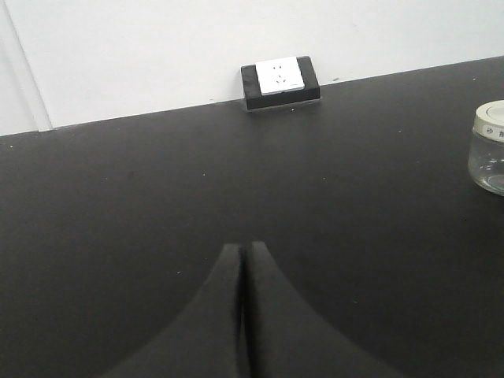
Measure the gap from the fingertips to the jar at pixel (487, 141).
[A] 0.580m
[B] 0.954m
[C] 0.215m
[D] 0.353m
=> D
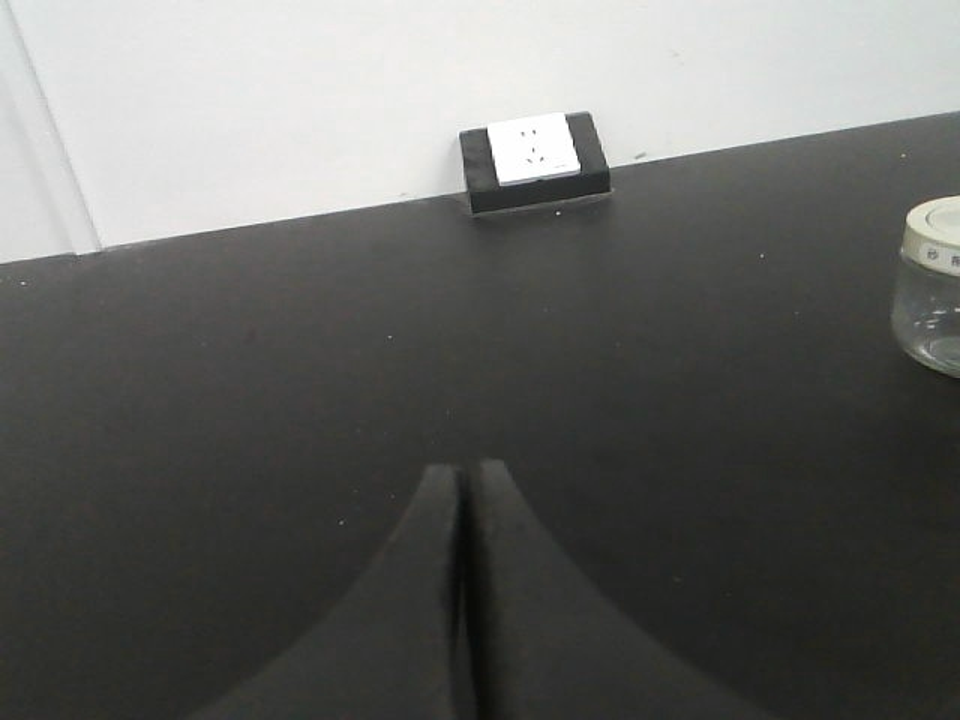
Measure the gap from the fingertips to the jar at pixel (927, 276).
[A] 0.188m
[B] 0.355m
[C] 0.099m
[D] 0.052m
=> B
